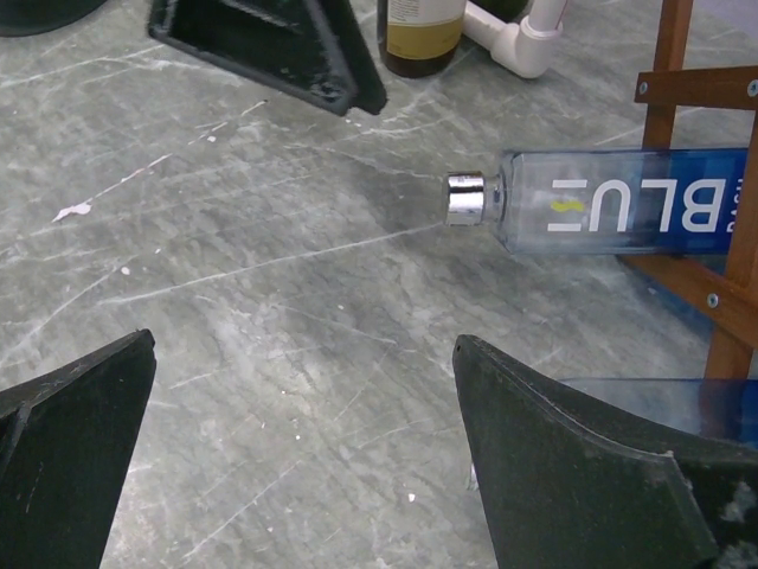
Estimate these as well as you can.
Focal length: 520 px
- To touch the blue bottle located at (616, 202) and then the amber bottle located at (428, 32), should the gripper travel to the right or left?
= left
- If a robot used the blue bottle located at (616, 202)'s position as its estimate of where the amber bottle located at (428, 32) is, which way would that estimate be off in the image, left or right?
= right
